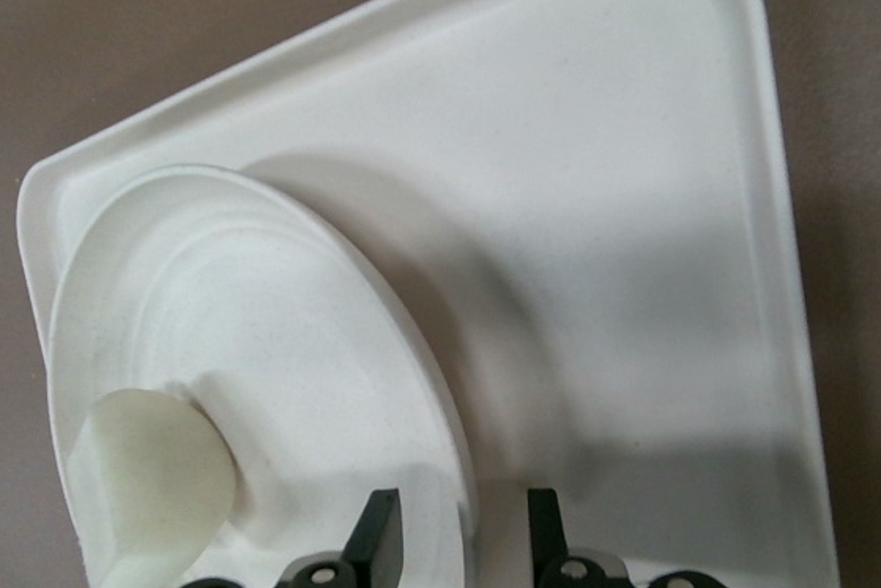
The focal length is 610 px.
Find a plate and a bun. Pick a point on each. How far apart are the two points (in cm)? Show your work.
Plate: at (263, 330), depth ≈ 19.8 cm
Bun: at (144, 495), depth ≈ 19.0 cm
Gap in the image plane ≈ 6.2 cm
Depth gap = 19.8 - 19.0 = 0.8 cm
Straight-line distance = √(gap in the image plane² + depth gap²) = √(6.2² + 0.8²) = 6.3 cm
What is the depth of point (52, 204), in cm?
26.7
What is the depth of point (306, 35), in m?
0.172
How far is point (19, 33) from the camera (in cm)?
26.9
